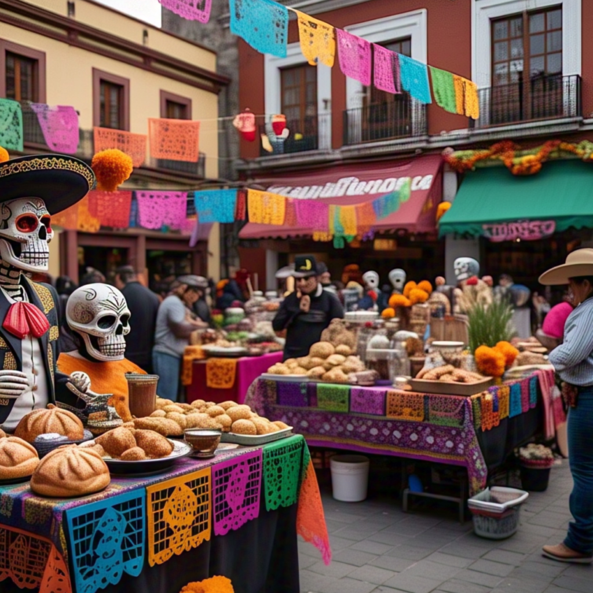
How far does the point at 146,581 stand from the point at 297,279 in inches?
164

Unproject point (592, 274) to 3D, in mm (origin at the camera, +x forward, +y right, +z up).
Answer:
(4008, 1687, 127)

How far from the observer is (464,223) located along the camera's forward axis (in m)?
12.7

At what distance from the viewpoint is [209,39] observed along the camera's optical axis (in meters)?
17.4

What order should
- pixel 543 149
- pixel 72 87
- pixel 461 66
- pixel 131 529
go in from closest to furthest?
pixel 131 529
pixel 461 66
pixel 543 149
pixel 72 87

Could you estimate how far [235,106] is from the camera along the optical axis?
42.5 ft

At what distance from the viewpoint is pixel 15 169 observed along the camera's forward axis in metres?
2.96

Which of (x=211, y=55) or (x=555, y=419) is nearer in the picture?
(x=555, y=419)

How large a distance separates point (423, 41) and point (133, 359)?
425 cm

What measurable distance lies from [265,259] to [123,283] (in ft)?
32.5

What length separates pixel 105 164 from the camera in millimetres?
4055

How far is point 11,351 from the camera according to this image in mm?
3008

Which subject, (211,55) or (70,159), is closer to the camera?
(70,159)

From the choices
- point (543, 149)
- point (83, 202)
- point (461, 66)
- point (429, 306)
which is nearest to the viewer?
point (429, 306)

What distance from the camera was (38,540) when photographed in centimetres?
228

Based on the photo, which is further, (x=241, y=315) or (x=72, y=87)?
(x=72, y=87)

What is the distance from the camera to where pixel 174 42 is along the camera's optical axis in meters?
16.8

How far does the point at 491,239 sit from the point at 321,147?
3968 millimetres

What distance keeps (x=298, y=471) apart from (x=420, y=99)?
4.40 meters

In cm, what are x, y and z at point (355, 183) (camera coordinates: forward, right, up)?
(1402, 118, 225)

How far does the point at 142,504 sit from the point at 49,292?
136 centimetres

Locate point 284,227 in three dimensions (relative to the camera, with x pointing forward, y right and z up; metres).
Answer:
(14.71, -0.25, 1.45)

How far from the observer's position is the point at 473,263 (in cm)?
737
